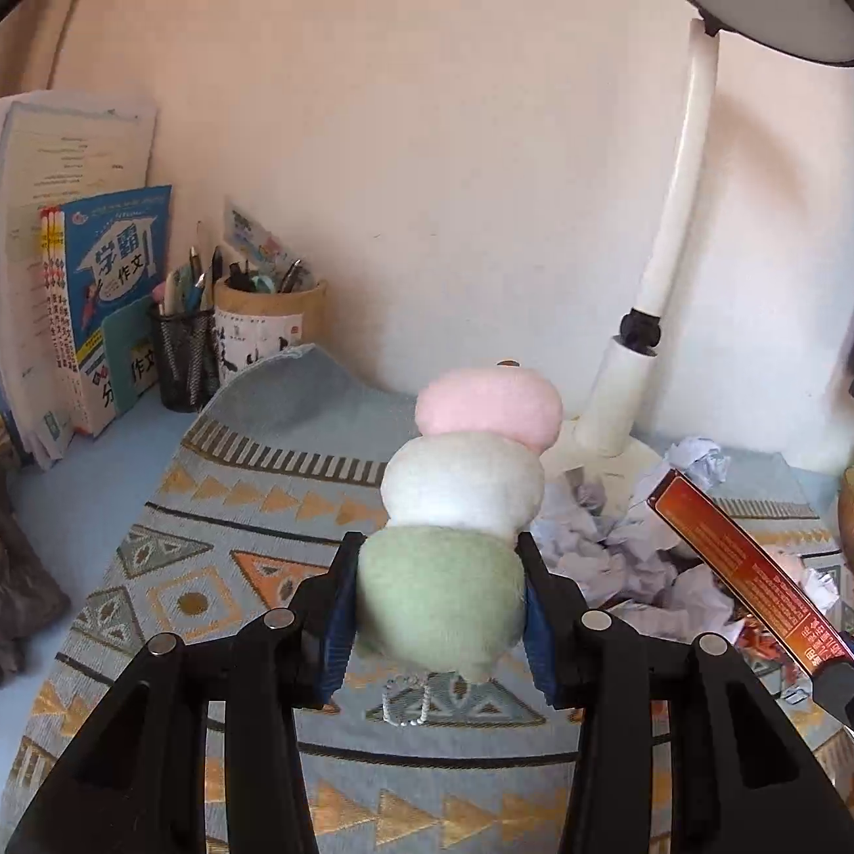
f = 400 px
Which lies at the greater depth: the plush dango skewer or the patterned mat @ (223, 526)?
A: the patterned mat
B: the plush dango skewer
A: the patterned mat

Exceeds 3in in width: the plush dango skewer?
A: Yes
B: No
B: No

